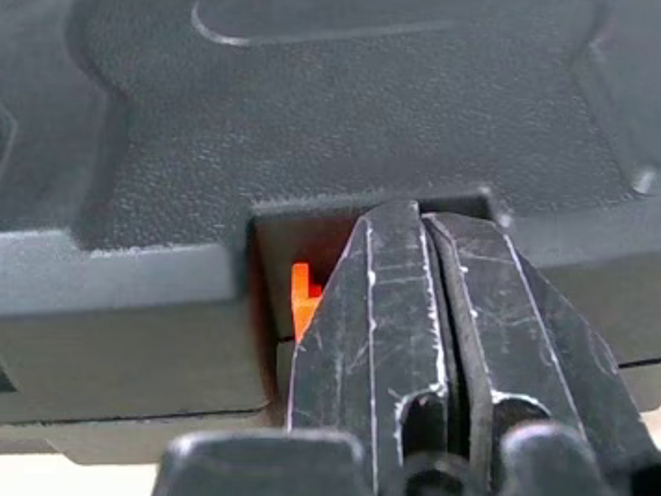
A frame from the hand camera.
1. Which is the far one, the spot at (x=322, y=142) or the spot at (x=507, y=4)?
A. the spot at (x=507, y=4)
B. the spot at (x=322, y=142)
A
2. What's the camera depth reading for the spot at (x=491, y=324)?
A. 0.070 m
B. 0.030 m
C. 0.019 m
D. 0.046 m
A
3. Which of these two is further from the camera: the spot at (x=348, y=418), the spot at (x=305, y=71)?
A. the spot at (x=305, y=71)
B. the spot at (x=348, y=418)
A
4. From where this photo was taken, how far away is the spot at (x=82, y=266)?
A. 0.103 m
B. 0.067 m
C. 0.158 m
A
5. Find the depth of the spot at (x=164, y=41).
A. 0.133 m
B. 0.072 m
A
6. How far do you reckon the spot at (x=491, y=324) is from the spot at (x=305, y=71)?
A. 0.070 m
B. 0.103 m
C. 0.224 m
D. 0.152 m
A
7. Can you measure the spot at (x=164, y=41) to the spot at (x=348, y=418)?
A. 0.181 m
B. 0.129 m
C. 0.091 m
C
